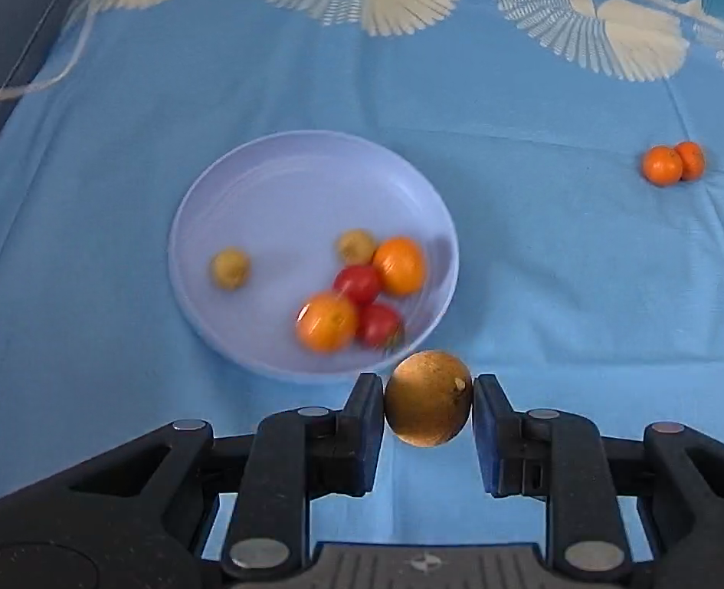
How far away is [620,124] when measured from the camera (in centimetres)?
49.1

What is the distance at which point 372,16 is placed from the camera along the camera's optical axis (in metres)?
0.51

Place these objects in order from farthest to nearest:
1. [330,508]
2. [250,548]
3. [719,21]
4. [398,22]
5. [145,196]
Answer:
[719,21] > [398,22] > [145,196] > [330,508] > [250,548]

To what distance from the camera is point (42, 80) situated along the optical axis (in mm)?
434

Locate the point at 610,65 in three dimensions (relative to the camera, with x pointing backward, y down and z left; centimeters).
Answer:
(-52.9, -24.2, -26.1)

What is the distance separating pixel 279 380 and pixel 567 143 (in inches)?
12.73

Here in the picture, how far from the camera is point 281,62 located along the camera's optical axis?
1.544 ft

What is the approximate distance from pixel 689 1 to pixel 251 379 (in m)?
0.67

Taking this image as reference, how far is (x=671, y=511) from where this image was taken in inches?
2.78

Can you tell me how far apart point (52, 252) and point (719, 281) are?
53.1 centimetres

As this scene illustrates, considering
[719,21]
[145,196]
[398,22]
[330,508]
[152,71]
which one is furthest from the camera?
[719,21]

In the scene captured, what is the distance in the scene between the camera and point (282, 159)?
0.41m

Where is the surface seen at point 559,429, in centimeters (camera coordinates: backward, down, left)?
(-9.6, 2.5, -3.5)

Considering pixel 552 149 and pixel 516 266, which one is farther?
pixel 552 149

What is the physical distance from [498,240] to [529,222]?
0.112ft

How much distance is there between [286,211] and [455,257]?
0.12m

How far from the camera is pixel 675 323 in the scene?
0.40 m

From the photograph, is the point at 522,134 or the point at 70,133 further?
the point at 522,134

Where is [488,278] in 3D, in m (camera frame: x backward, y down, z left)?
(-0.399, -0.011, -0.090)

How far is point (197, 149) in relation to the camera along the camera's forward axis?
0.42 meters

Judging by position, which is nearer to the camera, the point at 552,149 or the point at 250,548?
the point at 250,548

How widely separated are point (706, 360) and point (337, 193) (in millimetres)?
312

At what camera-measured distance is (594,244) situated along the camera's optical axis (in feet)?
1.39
